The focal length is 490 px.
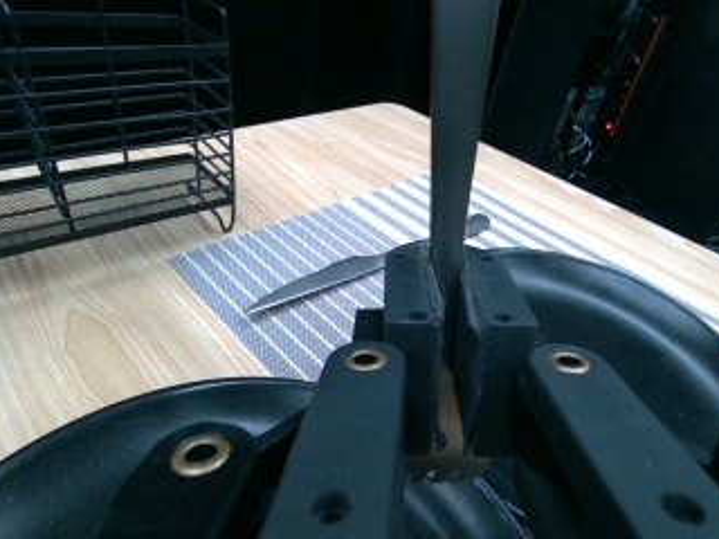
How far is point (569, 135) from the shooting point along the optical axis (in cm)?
168.2

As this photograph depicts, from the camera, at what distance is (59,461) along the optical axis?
0.184m

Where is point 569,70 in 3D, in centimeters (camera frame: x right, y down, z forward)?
(59.4, -56.2, 132.9)

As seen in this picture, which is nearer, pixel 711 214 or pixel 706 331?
pixel 706 331

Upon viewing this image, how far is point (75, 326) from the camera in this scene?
0.281 metres

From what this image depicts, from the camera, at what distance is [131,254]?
1.103ft

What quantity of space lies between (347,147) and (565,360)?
1.563 feet

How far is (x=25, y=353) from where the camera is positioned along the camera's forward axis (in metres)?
0.262

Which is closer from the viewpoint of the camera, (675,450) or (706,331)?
(675,450)

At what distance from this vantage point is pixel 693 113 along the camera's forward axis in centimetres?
146.8

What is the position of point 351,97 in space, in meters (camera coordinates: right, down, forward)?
(-0.021, -0.520, 1.481)

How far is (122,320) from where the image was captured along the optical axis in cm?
28.9

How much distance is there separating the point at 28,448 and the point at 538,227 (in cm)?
38.4

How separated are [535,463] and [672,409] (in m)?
0.242

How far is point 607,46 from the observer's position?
1.614 meters

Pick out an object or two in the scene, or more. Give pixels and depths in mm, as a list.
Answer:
- thin upright metal utensil (457, 124): 79 mm

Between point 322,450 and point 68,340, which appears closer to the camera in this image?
point 322,450

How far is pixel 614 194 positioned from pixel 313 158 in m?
1.797
